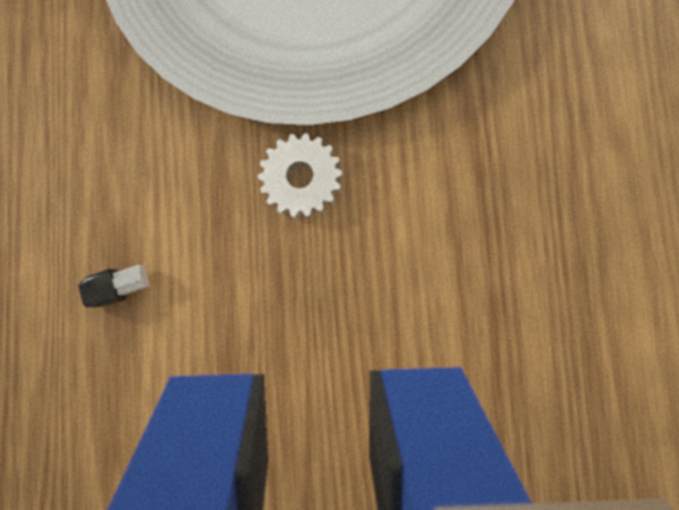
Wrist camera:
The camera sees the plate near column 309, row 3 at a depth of 302 mm.
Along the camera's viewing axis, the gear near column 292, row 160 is 289 mm out.
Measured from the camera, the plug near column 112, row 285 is 288 mm away.
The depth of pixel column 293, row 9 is 302 mm.
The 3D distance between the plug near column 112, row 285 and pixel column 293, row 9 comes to 176 mm.
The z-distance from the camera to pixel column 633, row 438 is 273 mm.
